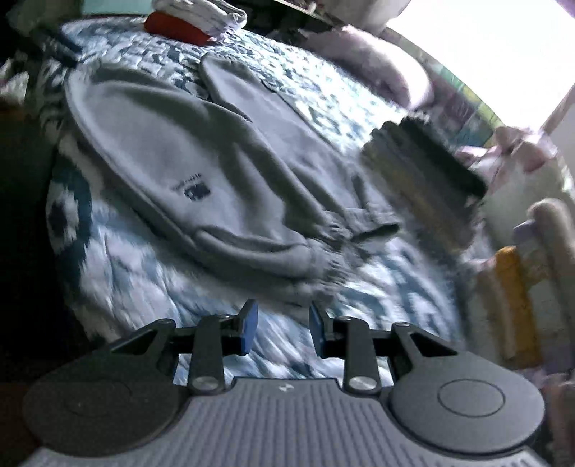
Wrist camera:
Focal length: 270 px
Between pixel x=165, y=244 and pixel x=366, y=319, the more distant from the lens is pixel x=366, y=319.
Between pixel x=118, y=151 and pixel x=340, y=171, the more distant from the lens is pixel x=340, y=171.
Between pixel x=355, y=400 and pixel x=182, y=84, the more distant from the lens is pixel x=182, y=84.
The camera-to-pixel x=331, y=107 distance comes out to 56.4 cm.
